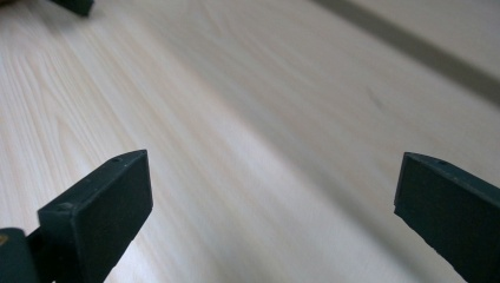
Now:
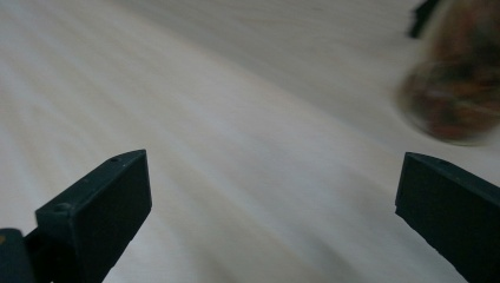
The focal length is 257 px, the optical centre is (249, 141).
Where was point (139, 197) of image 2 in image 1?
on the gripper
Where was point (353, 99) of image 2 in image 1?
out of view
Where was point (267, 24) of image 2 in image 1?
hidden
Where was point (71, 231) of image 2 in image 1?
on the gripper
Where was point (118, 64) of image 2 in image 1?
[236, 217]
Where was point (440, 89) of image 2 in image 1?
out of view
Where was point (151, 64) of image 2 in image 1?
[278, 228]
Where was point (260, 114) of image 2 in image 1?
out of view
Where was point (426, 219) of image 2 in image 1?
on the gripper
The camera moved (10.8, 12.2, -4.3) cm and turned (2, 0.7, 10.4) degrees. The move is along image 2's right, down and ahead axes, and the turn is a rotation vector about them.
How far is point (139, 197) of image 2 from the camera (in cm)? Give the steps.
Same point in image 1: it moves with the camera, so can't triangulate
Depth ≈ 8.3 cm
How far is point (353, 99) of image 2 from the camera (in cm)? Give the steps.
Same point in image 1: out of view, so can't triangulate
Depth ≈ 17.5 cm
